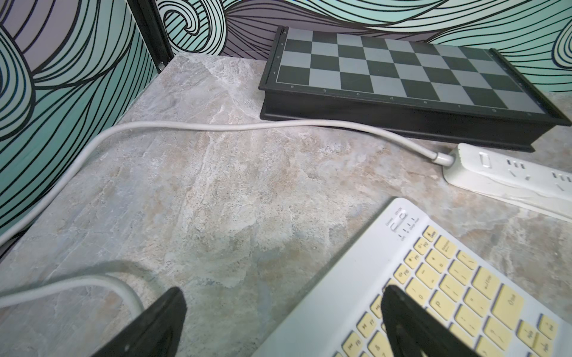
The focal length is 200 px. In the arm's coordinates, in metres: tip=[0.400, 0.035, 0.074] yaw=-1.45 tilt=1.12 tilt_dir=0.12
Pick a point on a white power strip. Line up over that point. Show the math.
White power strip: pixel (517, 181)
Spot straight below the gripper: (280, 313)
Offset right in the image: about 0.236 m
Offset up in the image: about 0.104 m
Image right, in the arm's axes = (cos(yaw), sin(yaw)) = (cos(-1.45), sin(-1.45)) = (0.121, -0.993)
Image up, in the arm's axes = (-sin(yaw), cos(yaw)) = (0.993, 0.121)
Move = offset right * image right + offset up * image up = 0.236 * (0.121, -0.993) + 0.104 * (0.993, 0.121) = (0.132, -0.222) m
Goal = tip + move = (0.400, 0.035) + (0.132, -0.222) = (0.532, -0.187) m
Distance to move = sqrt(0.132^2 + (-0.222)^2) = 0.258 m
Lined up before moving (within 0.02 m)? 0.258 >= 0.02, so no
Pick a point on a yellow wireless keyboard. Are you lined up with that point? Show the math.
Yellow wireless keyboard: pixel (406, 253)
Spot straight below the gripper: (280, 313)
Offset right in the image: about 0.112 m
Offset up in the image: about 0.042 m
Image right, in the arm's axes = (cos(yaw), sin(yaw)) = (cos(-1.45), sin(-1.45)) = (0.121, -0.993)
Image up, in the arm's axes = (-sin(yaw), cos(yaw)) = (0.993, 0.121)
Move = offset right * image right + offset up * image up = 0.112 * (0.121, -0.993) + 0.042 * (0.993, 0.121) = (0.055, -0.106) m
Goal = tip + move = (0.400, 0.035) + (0.055, -0.106) = (0.455, -0.071) m
Distance to move = sqrt(0.055^2 + (-0.106)^2) = 0.119 m
Lined up (within 0.02 m)? 0.119 >= 0.02, so no
